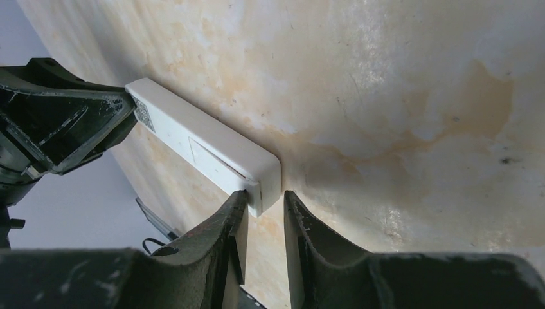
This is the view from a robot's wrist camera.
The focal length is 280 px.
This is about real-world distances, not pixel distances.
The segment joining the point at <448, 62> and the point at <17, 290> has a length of 4 inches.
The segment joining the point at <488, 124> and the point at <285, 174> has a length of 4 inches.
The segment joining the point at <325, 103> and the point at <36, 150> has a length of 9 inches.
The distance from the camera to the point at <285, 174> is 6 inches.
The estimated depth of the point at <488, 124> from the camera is 3 inches.
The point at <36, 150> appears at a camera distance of 8 inches.
